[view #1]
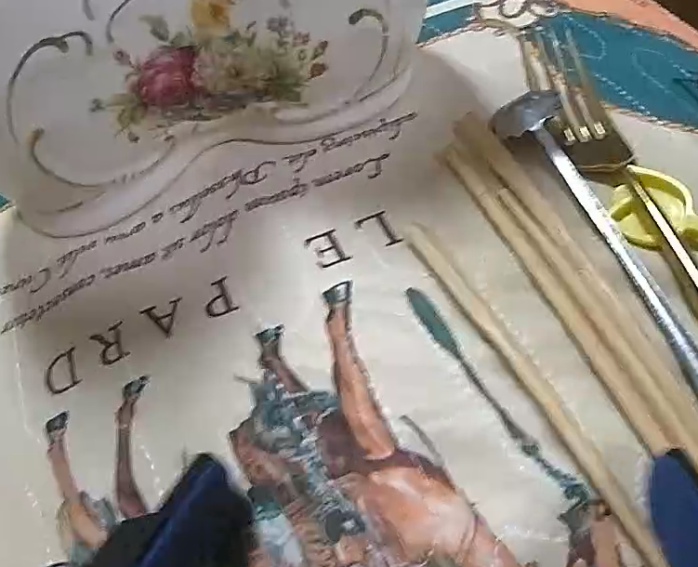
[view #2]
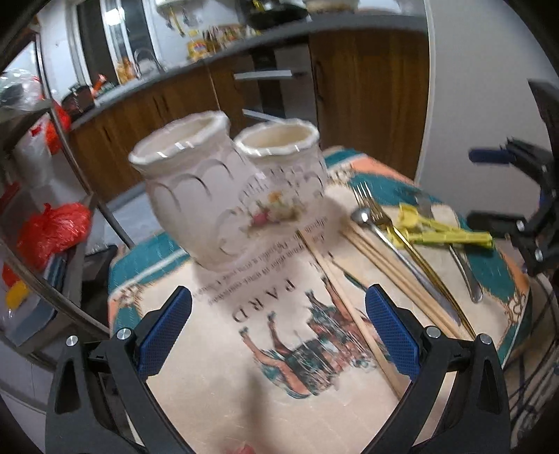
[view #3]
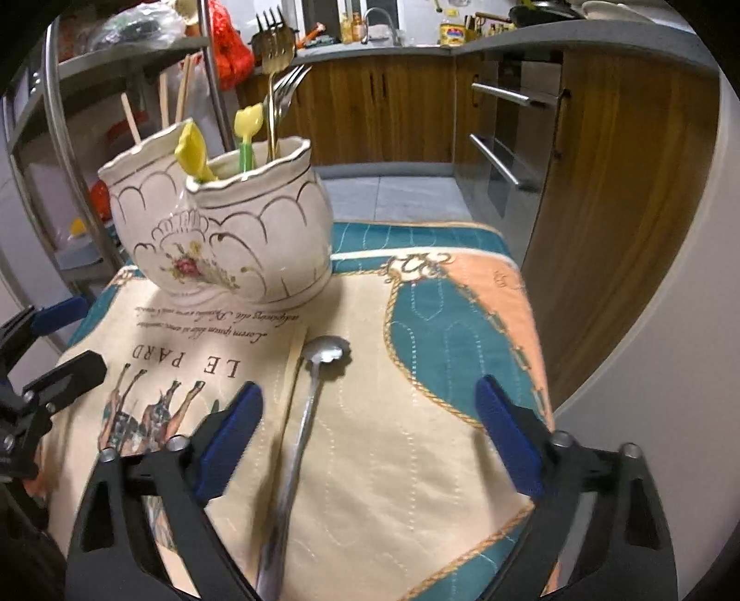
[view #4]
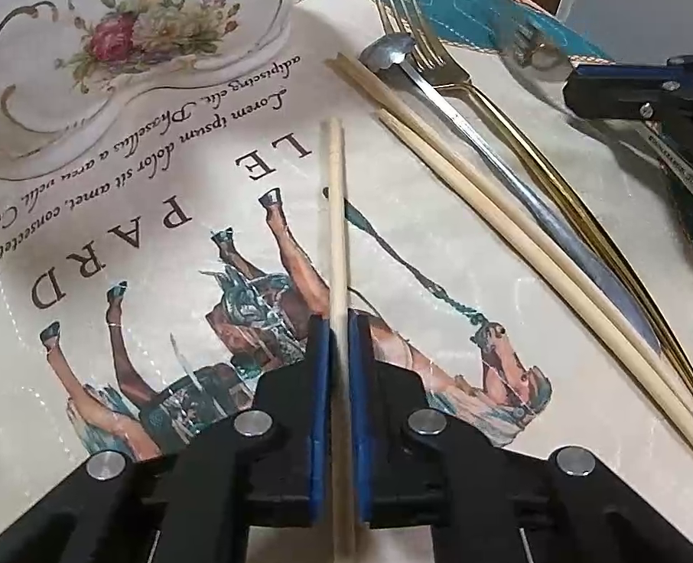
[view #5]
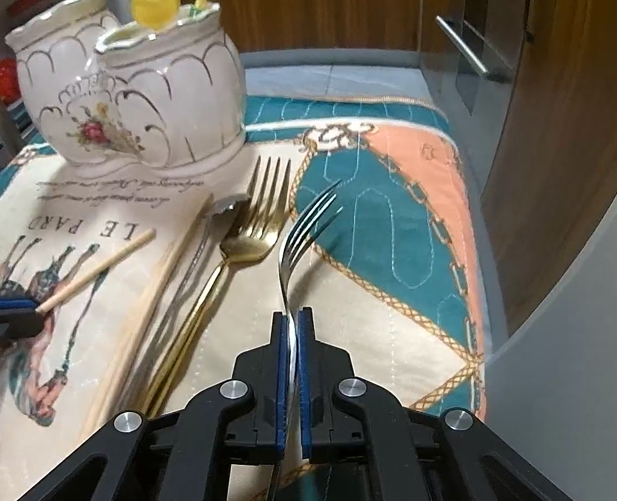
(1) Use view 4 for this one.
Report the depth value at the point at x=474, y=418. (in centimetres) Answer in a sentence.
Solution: The point at x=474, y=418 is at a depth of 12.2 centimetres.
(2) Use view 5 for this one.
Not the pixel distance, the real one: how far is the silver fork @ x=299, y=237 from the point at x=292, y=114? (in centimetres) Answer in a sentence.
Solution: The silver fork @ x=299, y=237 and the point at x=292, y=114 are 12.2 centimetres apart.
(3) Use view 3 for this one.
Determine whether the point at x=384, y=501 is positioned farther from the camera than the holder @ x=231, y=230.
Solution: No.
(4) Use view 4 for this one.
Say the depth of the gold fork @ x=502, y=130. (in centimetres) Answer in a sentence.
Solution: The range from the camera to the gold fork @ x=502, y=130 is 17.1 centimetres.
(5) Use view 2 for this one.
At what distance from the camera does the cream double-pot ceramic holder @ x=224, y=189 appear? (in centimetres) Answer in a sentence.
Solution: The range from the camera to the cream double-pot ceramic holder @ x=224, y=189 is 14.9 centimetres.
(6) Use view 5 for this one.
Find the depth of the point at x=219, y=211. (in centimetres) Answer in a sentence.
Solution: The distance from the camera to the point at x=219, y=211 is 17.9 centimetres.
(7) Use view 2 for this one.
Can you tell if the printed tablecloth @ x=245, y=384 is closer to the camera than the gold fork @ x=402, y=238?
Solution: Yes.
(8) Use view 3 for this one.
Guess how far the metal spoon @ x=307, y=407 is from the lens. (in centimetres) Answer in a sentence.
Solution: The metal spoon @ x=307, y=407 appears at a camera distance of 13.8 centimetres.
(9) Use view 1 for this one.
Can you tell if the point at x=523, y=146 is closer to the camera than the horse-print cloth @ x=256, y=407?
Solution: No.
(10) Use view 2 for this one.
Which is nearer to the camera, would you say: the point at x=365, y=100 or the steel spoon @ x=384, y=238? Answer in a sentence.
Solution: Of the point at x=365, y=100 and the steel spoon @ x=384, y=238, nearest the camera position is the steel spoon @ x=384, y=238.
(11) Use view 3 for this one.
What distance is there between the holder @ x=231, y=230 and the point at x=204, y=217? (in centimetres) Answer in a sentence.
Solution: The vector from the holder @ x=231, y=230 to the point at x=204, y=217 has a length of 2.2 centimetres.
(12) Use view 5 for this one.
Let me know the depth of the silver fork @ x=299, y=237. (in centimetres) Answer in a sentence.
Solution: The silver fork @ x=299, y=237 is at a depth of 16.5 centimetres.
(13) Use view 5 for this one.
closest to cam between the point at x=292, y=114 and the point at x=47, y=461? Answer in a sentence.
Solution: In the comparison between the point at x=292, y=114 and the point at x=47, y=461, the closer to the camera is the point at x=47, y=461.
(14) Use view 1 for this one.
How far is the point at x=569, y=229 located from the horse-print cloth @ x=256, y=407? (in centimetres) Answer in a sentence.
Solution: The distance from the point at x=569, y=229 to the horse-print cloth @ x=256, y=407 is 9.6 centimetres.
